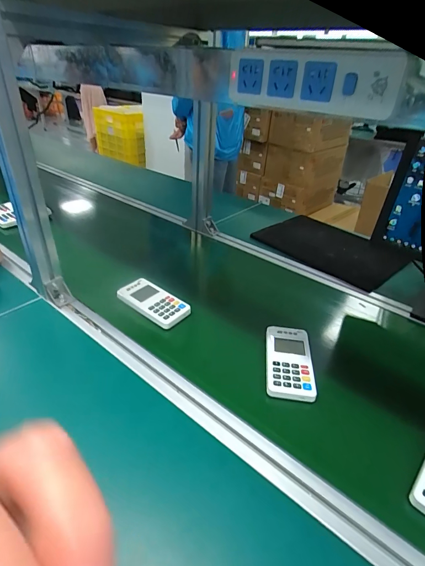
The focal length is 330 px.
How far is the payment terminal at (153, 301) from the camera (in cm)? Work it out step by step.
Edge pixels: (124, 286), (183, 320)
Real size ≈ 12.9 cm
Size in pixels = √((183 - 124)² + (320 - 286)²) = 68 px
Distance = focal length · real size / size in pixels = 330 · 12.9 / 68 = 62.6 cm
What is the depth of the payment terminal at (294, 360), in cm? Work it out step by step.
Edge pixels: (290, 328), (291, 400)
Real size ≈ 11.5 cm
Size in pixels = √((291 - 290)² + (400 - 328)²) = 72 px
Distance = focal length · real size / size in pixels = 330 · 11.5 / 72 = 52.7 cm
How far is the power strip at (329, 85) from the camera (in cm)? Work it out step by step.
Edge pixels: (229, 83), (401, 85)
Real size ≈ 18.6 cm
Size in pixels = √((401 - 229)² + (85 - 83)²) = 172 px
Distance = focal length · real size / size in pixels = 330 · 18.6 / 172 = 35.7 cm
